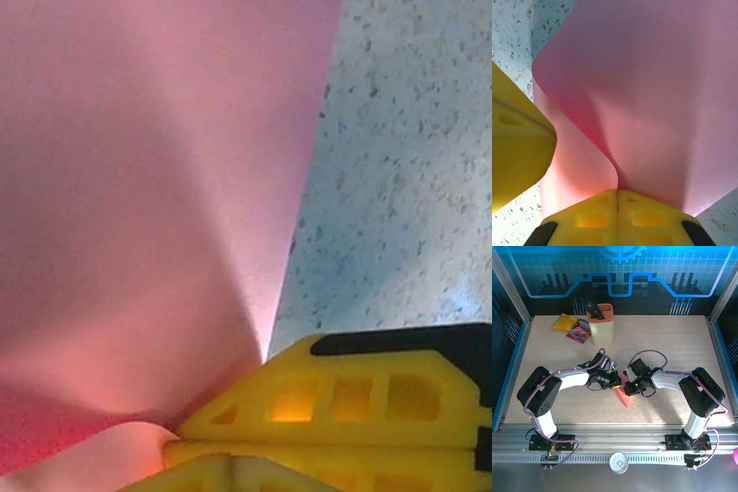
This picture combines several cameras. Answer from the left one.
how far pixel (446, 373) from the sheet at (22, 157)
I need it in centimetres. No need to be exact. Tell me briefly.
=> Between pixel (446, 373) and the sheet at (22, 157), the distance is 8 centimetres.
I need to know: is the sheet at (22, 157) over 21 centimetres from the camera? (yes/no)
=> no
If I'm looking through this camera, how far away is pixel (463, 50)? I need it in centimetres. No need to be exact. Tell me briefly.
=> The distance from the camera to pixel (463, 50) is 18 centimetres.
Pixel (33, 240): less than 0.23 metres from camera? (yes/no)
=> yes
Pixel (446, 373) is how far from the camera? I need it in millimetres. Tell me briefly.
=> The range from the camera to pixel (446, 373) is 119 millimetres.
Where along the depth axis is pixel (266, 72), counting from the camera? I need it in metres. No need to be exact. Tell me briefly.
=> The z-distance from the camera to pixel (266, 72) is 0.13 metres.
